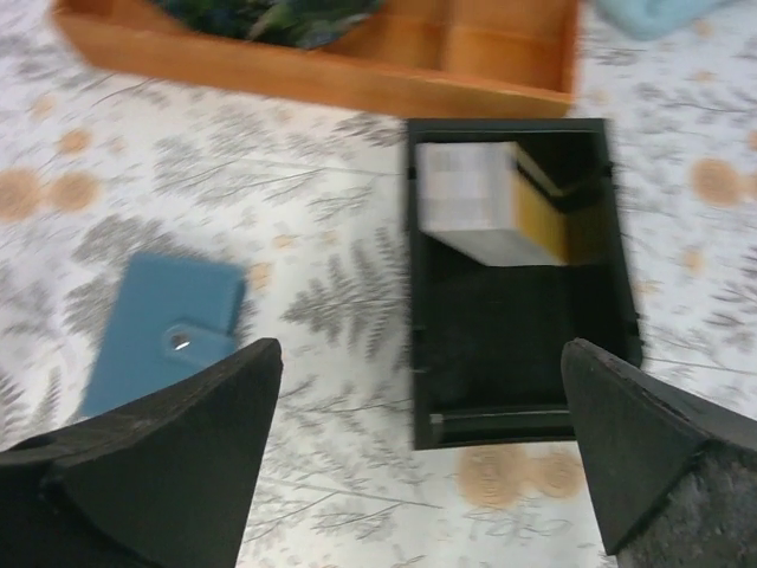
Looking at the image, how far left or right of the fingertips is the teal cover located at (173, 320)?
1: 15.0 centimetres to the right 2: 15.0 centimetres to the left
2

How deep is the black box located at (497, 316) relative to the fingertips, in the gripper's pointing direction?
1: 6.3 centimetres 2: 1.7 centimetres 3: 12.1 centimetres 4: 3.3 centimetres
3

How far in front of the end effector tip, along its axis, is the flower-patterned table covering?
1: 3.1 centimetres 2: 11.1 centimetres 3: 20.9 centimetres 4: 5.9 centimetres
3

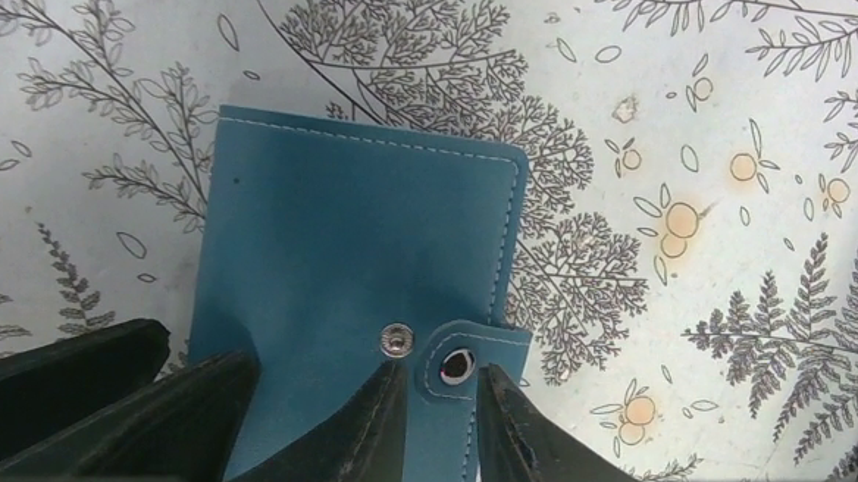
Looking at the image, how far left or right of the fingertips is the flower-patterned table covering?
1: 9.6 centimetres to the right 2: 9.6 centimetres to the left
1

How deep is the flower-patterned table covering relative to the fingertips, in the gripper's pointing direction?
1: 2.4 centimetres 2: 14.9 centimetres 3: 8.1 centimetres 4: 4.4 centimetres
3

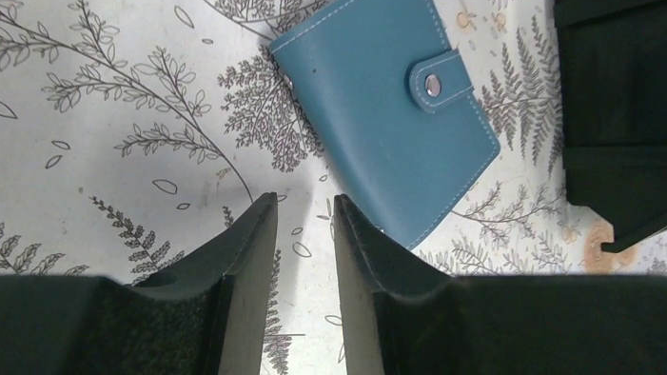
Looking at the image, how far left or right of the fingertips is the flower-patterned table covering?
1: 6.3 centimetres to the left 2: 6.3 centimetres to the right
1

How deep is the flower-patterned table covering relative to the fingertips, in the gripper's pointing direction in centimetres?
0.8 centimetres

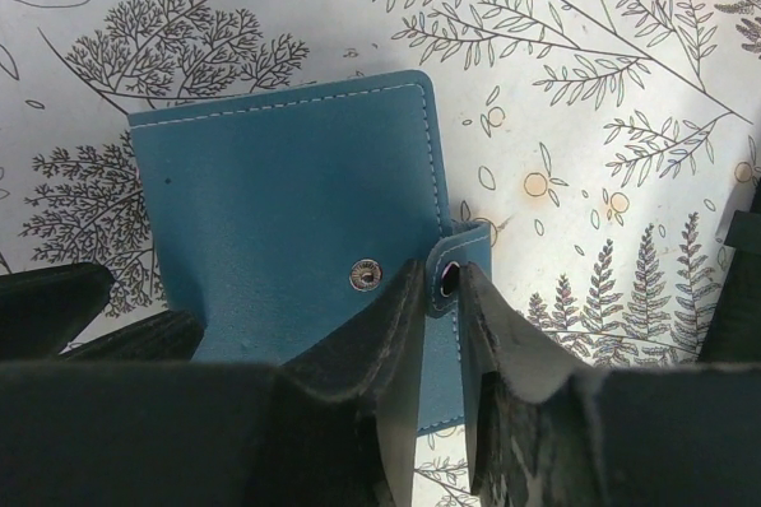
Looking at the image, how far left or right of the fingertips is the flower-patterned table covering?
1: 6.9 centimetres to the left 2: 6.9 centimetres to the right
2

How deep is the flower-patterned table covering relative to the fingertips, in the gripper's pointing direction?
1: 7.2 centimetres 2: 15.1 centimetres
1

